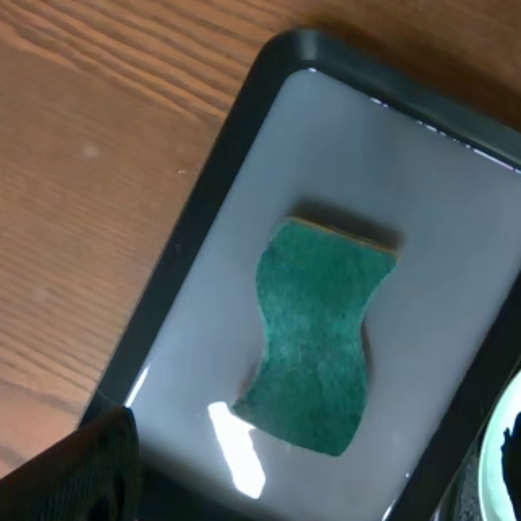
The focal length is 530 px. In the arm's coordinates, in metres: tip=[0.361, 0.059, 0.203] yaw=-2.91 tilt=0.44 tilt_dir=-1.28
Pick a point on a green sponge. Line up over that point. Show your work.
Green sponge: at (324, 269)
Where the gripper would land: (328, 310)
Offset right in the picture ≈ -0.003 m
Offset up in the picture ≈ 0.021 m
Picture right, in the arm's axes = (cos(yaw), sin(yaw)) = (cos(-2.91), sin(-2.91)) = (-0.973, -0.230)
Picture up, in the arm's axes = (-sin(yaw), cos(yaw)) = (0.230, -0.973)
Move = offset right · picture right + offset up · picture up = -0.003 · (-0.973, -0.230) + 0.021 · (0.230, -0.973) = (0.008, -0.020) m
New position = tip + move = (0.361, 0.059) + (0.008, -0.020) = (0.369, 0.039) m
Length of the move = √(0.008² + (-0.020)²) = 0.022 m
Lined up already (within 0.02 m)? 0.022 ≥ 0.02, so no
